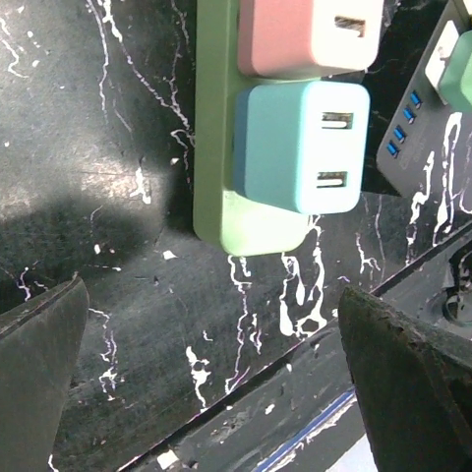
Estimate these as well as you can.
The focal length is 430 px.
Query: Compute the position of the teal plastic plug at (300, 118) relative to the camera in cm. Axis convention: x right, y down, z forward.
Result: (2.5, -3.6, 12.6)
Query: Determine the 3D coordinates of the green socket strip in the camera frame, defined as x right, y down, z forward, and express them in cm.
Result: (1.6, -0.5, 17.9)
